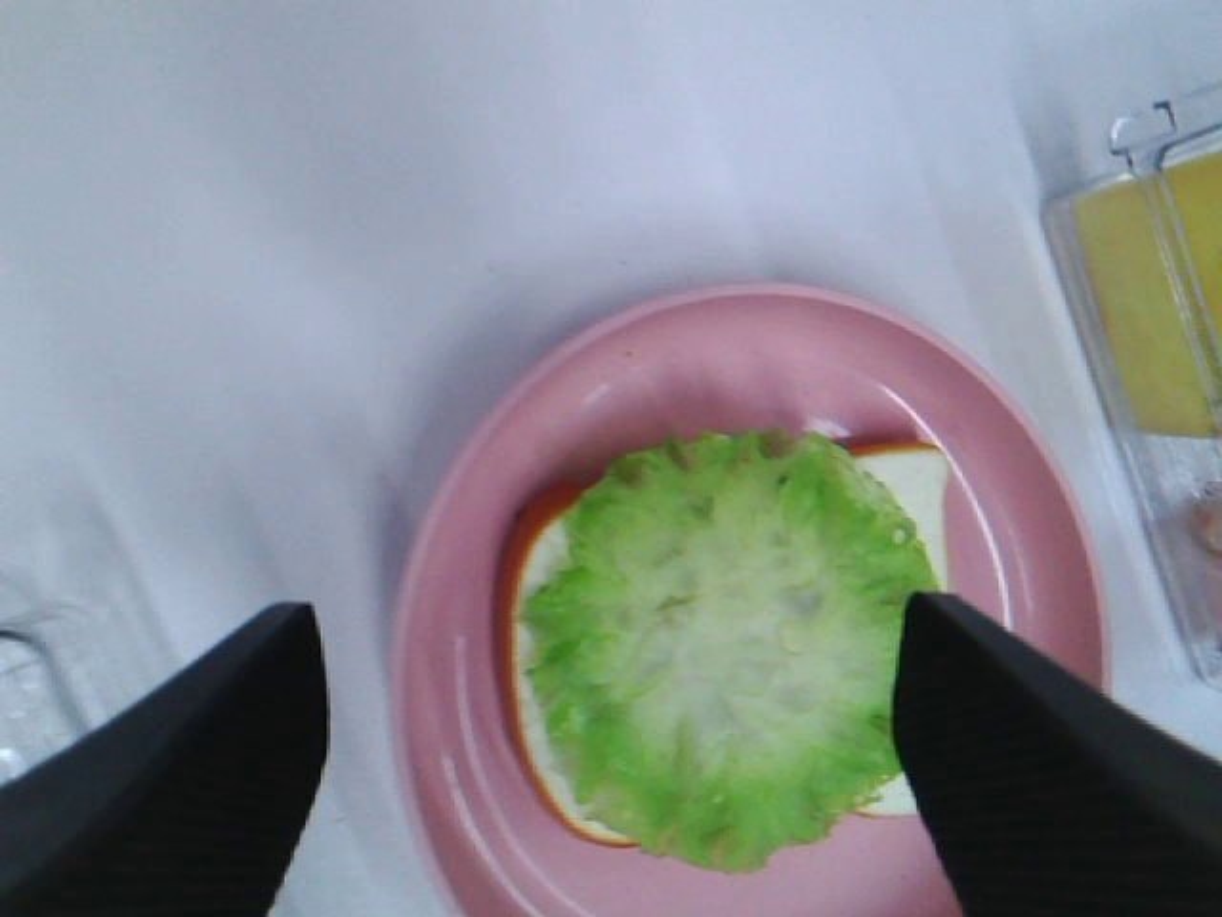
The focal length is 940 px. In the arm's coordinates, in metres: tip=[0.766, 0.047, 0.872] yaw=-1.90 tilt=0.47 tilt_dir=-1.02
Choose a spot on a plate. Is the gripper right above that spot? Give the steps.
Plate: pixel (722, 358)
Spot straight below the gripper: (446, 537)
Offset right in the image ≈ 0.079 m
Offset up in the image ≈ 0.048 m
Image right, in the arm's axes = (cos(yaw), sin(yaw)) = (cos(-1.90), sin(-1.90)) = (-0.323, -0.946)
Image up, in the arm's axes = (-sin(yaw), cos(yaw)) = (0.946, -0.323)
Move = offset right * image right + offset up * image up = 0.079 * (-0.323, -0.946) + 0.048 * (0.946, -0.323) = (0.020, -0.090) m
Goal = tip + move = (0.766, 0.047) + (0.020, -0.090) = (0.786, -0.043) m
Length of the move = sqrt(0.020^2 + (-0.090)^2) = 0.092 m
Lined up (within 0.02 m)? 0.092 >= 0.02, so no
